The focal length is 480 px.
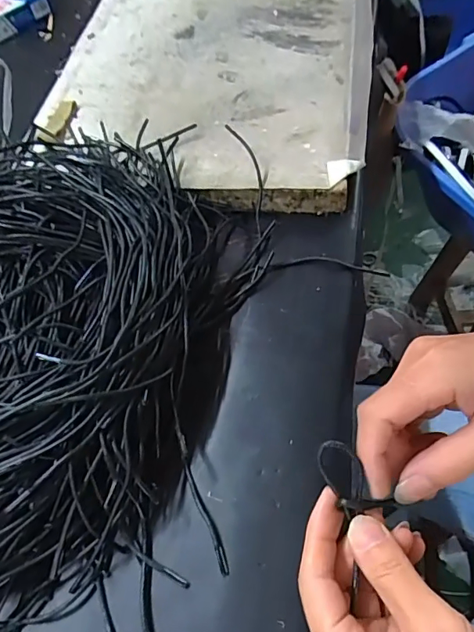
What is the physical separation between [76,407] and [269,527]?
5.10 inches

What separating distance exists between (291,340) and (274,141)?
0.193 meters

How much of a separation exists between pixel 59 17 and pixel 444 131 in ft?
1.664

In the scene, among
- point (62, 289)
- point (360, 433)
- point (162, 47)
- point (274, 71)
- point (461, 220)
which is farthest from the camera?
point (461, 220)

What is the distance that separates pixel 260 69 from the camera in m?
0.504

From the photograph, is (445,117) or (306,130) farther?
(445,117)

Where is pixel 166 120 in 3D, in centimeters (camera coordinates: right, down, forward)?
(-6.1, -17.6, 47.6)

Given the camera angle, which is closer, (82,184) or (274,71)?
(82,184)

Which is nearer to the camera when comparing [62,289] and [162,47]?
[62,289]

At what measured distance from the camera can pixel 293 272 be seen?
376mm

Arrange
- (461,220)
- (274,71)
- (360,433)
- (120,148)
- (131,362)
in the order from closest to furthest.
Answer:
(360,433) < (131,362) < (120,148) < (274,71) < (461,220)

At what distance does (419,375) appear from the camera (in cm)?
20.4

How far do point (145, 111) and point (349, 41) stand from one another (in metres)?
0.227

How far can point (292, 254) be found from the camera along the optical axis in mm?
385

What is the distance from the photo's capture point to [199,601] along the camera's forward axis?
0.814 ft

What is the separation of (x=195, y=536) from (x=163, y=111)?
0.384 metres

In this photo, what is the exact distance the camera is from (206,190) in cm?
41.3

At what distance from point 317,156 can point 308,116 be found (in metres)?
0.057

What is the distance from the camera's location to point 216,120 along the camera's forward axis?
463 mm

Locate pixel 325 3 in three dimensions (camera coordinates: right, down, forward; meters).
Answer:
(0.103, -0.340, 0.565)

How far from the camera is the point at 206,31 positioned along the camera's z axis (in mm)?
566

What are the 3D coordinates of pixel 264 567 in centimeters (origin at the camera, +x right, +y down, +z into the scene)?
(1.6, 14.2, 25.2)

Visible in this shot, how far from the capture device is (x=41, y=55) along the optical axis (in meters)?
0.637
